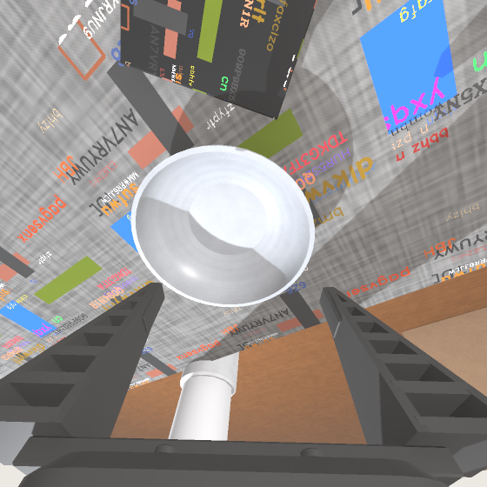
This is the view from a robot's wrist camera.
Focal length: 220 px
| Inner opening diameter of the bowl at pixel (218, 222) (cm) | 13.8 |
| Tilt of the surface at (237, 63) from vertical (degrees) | 90 |
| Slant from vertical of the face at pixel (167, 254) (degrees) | 37 |
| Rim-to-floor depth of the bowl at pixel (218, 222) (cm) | 3.9 |
